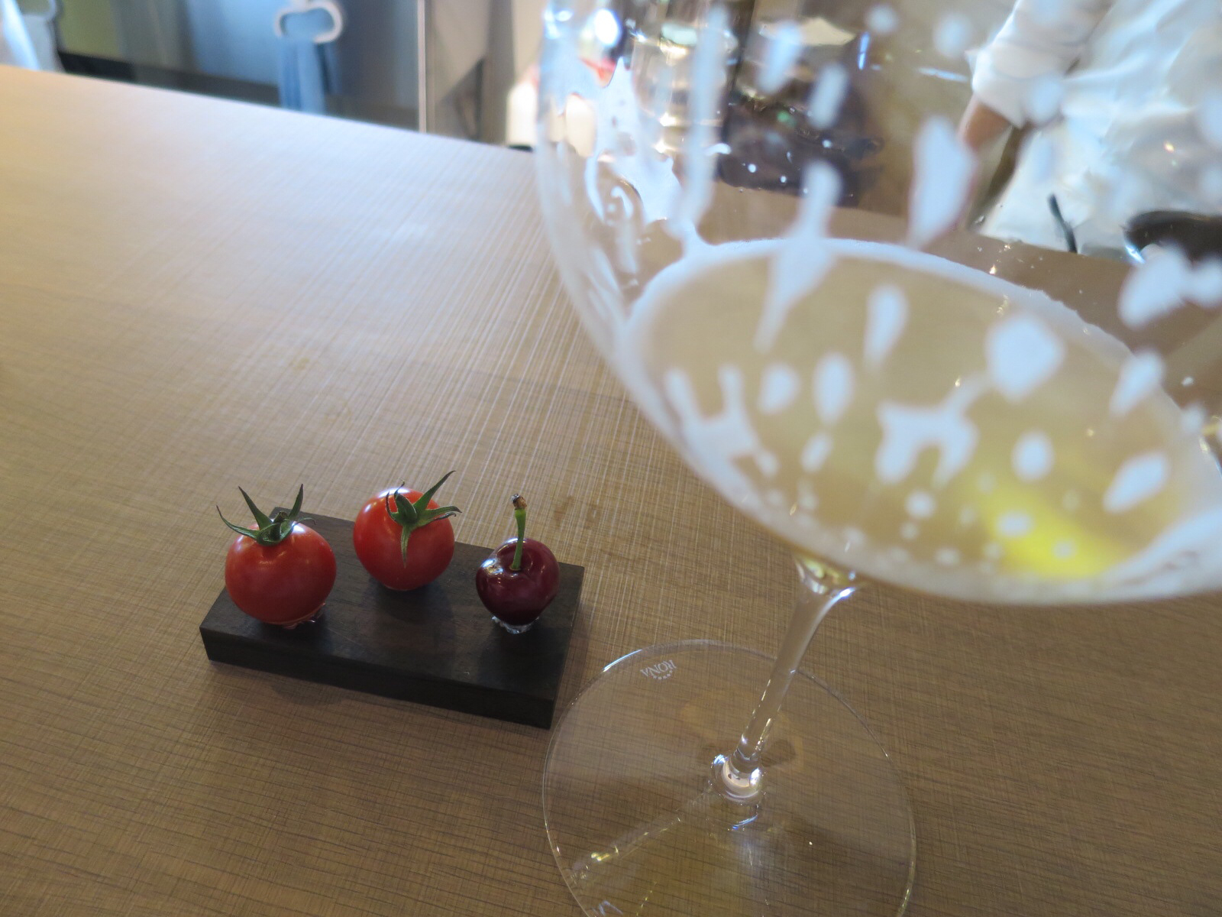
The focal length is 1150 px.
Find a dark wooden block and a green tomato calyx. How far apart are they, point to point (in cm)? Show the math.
Dark wooden block: pixel (412, 641), depth ≈ 30.4 cm
Green tomato calyx: pixel (417, 511), depth ≈ 30.5 cm
Difference across the image ≈ 3.4 cm
Depth difference = 30.5 − 30.4 = 0.1 cm
Straight-line distance = √(difference across the image² + depth difference²) = √(3.4² + 0.1²) = 3.4 cm
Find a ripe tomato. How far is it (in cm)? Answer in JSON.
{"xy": [279, 566], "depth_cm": 29.0}
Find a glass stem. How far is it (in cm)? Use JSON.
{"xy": [788, 660], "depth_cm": 27.9}
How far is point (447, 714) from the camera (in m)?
0.305
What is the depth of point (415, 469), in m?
0.366
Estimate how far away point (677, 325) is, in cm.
22.3
